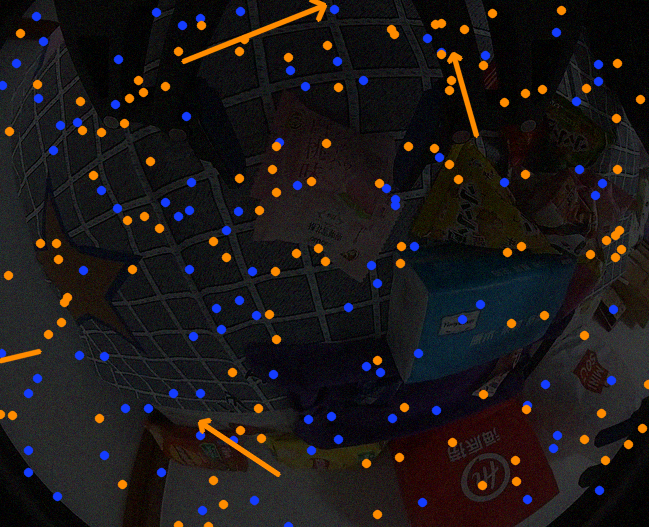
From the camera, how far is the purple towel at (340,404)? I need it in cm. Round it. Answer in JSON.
{"result_cm": 24}
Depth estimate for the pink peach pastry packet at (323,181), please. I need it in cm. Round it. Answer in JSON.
{"result_cm": 11}
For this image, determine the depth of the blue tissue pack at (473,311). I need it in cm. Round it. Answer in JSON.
{"result_cm": 12}
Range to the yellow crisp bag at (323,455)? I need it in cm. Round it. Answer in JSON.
{"result_cm": 28}
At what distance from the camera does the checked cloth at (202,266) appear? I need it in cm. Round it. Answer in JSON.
{"result_cm": 16}
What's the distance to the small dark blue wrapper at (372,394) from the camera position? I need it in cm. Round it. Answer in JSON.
{"result_cm": 22}
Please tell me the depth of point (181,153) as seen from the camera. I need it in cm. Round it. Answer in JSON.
{"result_cm": 12}
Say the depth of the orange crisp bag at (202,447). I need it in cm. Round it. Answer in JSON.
{"result_cm": 29}
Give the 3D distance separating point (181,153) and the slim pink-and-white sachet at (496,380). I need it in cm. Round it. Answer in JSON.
{"result_cm": 42}
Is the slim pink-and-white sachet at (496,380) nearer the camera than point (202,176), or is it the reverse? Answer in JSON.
{"result": "point (202,176)"}
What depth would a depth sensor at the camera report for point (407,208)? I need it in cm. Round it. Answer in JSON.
{"result_cm": 15}
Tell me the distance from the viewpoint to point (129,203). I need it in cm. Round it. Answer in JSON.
{"result_cm": 13}
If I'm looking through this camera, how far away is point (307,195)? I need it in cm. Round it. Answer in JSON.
{"result_cm": 12}
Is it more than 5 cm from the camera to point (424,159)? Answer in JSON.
{"result": true}
